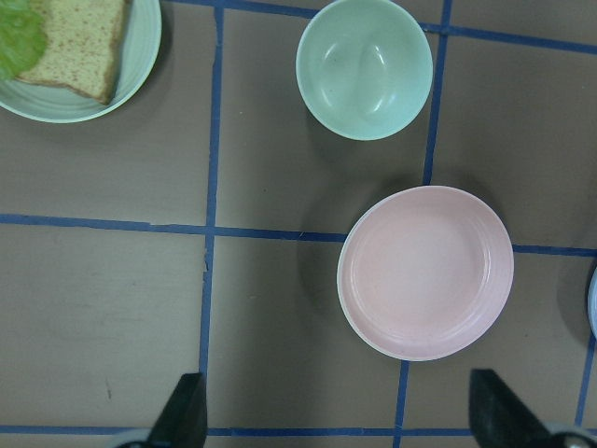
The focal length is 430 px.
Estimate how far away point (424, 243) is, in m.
0.501
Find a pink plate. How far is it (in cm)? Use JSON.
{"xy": [425, 266], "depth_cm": 50.6}
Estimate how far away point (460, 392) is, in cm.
54.2
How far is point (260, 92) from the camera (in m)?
0.466
